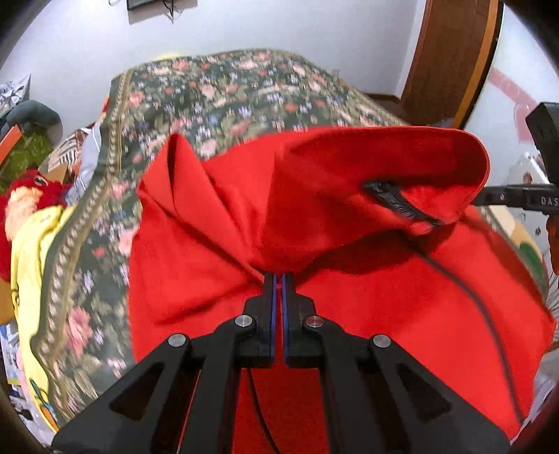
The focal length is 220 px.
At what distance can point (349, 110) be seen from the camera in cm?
36.9

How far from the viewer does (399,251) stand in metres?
0.162

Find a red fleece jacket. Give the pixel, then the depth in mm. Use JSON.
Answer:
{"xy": [367, 297], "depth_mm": 142}

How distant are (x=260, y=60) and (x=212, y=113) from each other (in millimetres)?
332

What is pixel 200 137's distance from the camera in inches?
13.64

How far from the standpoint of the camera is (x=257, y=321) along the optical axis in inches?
3.07

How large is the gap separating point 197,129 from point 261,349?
1.276ft

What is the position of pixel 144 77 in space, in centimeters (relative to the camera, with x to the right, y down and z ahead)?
(-35.5, -38.8, 37.4)

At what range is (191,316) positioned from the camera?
0.518 ft

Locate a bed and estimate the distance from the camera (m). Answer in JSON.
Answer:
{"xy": [245, 90], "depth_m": 0.435}

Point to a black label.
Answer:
(395,202)

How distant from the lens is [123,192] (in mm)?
299

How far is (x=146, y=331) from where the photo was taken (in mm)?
146

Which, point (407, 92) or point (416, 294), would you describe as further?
point (407, 92)

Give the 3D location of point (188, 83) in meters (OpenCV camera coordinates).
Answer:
(-0.229, -0.358, 0.416)

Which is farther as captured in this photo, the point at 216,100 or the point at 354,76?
the point at 354,76

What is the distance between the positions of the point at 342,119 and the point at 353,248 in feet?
0.848

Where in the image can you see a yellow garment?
(31, 251)

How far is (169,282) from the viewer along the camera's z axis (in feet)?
0.585

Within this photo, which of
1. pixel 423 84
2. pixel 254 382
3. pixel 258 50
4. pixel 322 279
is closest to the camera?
pixel 254 382

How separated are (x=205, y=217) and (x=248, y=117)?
0.234m
